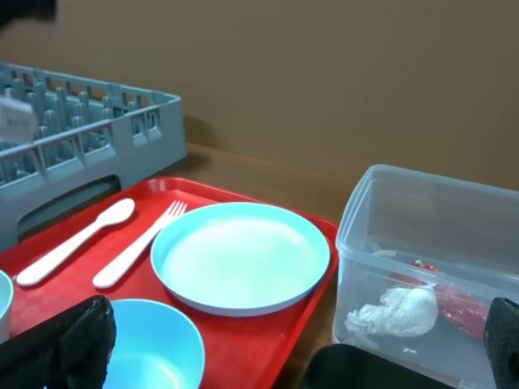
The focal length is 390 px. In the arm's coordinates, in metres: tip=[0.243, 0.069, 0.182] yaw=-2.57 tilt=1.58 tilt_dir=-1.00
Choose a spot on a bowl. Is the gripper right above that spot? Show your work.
Bowl: pixel (158, 352)
Going straight down, the gripper lands: below the picture
Gap right in the picture ≈ -0.090 m
Gap up in the picture ≈ 0.133 m
Picture right, in the arm's axes = (cos(yaw), sin(yaw)) = (cos(-2.57), sin(-2.57)) = (-0.841, -0.541)
Picture up, in the arm's axes = (-sin(yaw), cos(yaw)) = (0.541, -0.841)
Move = gap right * picture right + gap up * picture up = -0.090 * (-0.841, -0.541) + 0.133 * (0.541, -0.841) = (0.148, -0.063) m
New position = tip + move = (0.243, 0.069) + (0.148, -0.063) = (0.391, 0.006) m
Distance to move = sqrt(0.148^2 + (-0.063)^2) = 0.161 m
Lined up (within 0.02 m)? 0.161 >= 0.02, so no
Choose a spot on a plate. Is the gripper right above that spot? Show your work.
Plate: pixel (241, 253)
Going straight down, the gripper lands: below the picture
Gap right in the picture ≈ -0.050 m
Gap up in the picture ≈ 0.276 m
Picture right, in the arm's axes = (cos(yaw), sin(yaw)) = (cos(-2.57), sin(-2.57)) = (-0.841, -0.541)
Picture up, in the arm's axes = (-sin(yaw), cos(yaw)) = (0.541, -0.841)
Move = gap right * picture right + gap up * picture up = -0.050 * (-0.841, -0.541) + 0.276 * (0.541, -0.841) = (0.191, -0.205) m
New position = tip + move = (0.243, 0.069) + (0.191, -0.205) = (0.434, -0.136) m
Distance to move = sqrt(0.191^2 + (-0.205)^2) = 0.280 m
Lined up (within 0.02 m)? 0.280 >= 0.02, so no
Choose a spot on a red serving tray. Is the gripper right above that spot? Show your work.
Red serving tray: pixel (249, 343)
Going straight down, the gripper lands: below the picture
Gap right in the picture ≈ -0.025 m
Gap up in the picture ≈ 0.160 m
Picture right, in the arm's axes = (cos(yaw), sin(yaw)) = (cos(-2.57), sin(-2.57)) = (-0.841, -0.541)
Picture up, in the arm's axes = (-sin(yaw), cos(yaw)) = (0.541, -0.841)
Move = gap right * picture right + gap up * picture up = -0.025 * (-0.841, -0.541) + 0.160 * (0.541, -0.841) = (0.108, -0.121) m
New position = tip + move = (0.243, 0.069) + (0.108, -0.121) = (0.351, -0.052) m
Distance to move = sqrt(0.108^2 + (-0.121)^2) = 0.162 m
Lined up (within 0.02 m)? 0.162 >= 0.02, so no
